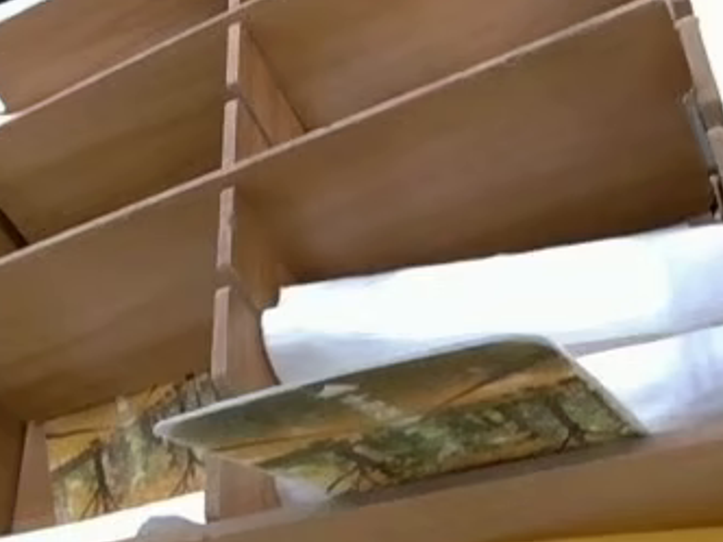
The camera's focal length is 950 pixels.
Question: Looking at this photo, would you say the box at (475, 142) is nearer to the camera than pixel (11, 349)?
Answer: Yes.

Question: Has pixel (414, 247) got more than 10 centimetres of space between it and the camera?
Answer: Yes.

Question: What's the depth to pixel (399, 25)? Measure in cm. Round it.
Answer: Around 23 centimetres.

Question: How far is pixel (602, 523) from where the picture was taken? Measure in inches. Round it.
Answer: Around 6 inches.

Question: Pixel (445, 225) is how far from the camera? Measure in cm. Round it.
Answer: Around 21 centimetres.

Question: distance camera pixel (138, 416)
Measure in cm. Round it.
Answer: Around 25 centimetres.

